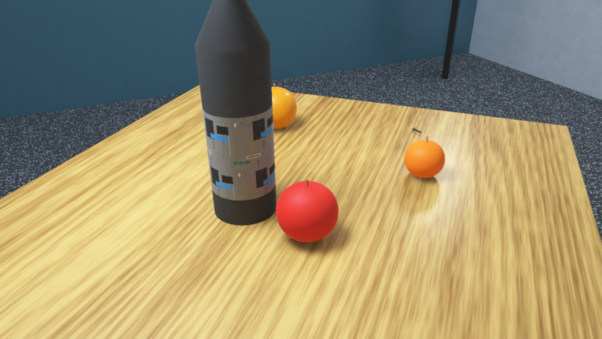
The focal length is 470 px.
Operator: Not the pixel distance, the real one: how far is pixel (435, 156) from pixel (144, 208)? Measure in centimeters. Format: JSON
Robot: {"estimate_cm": 43.2}
Operator: Does the gap between the lens and pixel (144, 208) exceed 200 cm? Format: JSON
Robot: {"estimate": false}
Operator: how far away is pixel (146, 250) from pixel (278, 282)
Measure in centimeters. Format: JSON
Robot: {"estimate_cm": 17.7}
Operator: Okay, pixel (278, 282) versus pixel (278, 179): which one's closer to the camera? Format: JSON
Robot: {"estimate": "pixel (278, 282)"}
